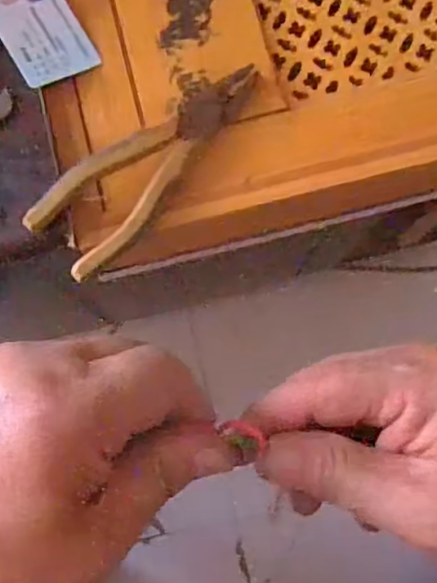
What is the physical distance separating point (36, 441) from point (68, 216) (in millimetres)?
224

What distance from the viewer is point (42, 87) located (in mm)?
388

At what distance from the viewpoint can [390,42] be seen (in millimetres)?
422

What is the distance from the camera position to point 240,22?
0.418 meters

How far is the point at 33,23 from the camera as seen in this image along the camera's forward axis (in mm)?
394

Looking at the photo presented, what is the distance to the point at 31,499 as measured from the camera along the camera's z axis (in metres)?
0.171

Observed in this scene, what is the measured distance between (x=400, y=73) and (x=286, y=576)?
561 millimetres

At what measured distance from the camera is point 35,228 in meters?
0.359

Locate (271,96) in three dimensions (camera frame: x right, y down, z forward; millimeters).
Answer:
(33, -126, 405)

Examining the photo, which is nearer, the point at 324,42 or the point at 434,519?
the point at 434,519

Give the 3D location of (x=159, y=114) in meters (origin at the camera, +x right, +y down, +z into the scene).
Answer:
(-0.039, -0.115, 0.402)

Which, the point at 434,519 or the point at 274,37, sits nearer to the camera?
the point at 434,519

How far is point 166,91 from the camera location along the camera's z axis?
1.330 ft

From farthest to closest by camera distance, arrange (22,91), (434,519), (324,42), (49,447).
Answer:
(324,42), (22,91), (434,519), (49,447)

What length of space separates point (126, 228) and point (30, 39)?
141 mm

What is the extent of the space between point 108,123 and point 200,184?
0.073 meters

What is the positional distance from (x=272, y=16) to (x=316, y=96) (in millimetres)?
65

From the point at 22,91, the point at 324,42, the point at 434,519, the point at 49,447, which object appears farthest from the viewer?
the point at 324,42

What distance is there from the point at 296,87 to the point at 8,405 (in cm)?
31.0

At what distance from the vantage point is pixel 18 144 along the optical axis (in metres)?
0.380

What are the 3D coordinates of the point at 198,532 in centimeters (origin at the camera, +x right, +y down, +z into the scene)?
(-2.4, 28.7, 72.5)

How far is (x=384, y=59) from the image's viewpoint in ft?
1.377

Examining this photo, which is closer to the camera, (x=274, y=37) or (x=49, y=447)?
(x=49, y=447)
